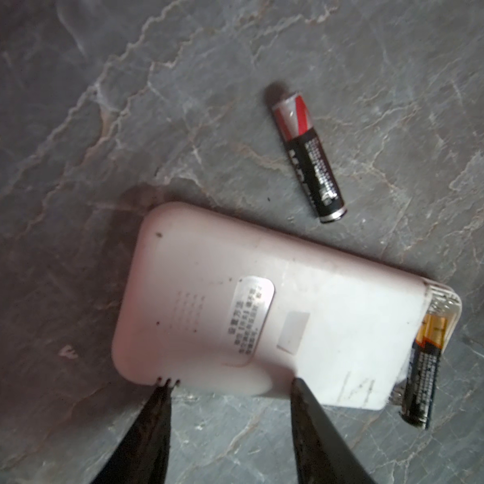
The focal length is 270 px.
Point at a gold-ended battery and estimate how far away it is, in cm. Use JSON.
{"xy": [426, 364], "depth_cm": 10.9}
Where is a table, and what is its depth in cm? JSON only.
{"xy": [14, 167], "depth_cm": 7.8}
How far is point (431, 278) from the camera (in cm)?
12.4
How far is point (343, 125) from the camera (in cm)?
10.0
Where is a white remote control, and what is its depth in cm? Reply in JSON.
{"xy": [203, 293], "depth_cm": 8.2}
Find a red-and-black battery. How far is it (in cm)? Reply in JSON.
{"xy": [307, 154], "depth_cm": 8.9}
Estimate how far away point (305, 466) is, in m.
0.08
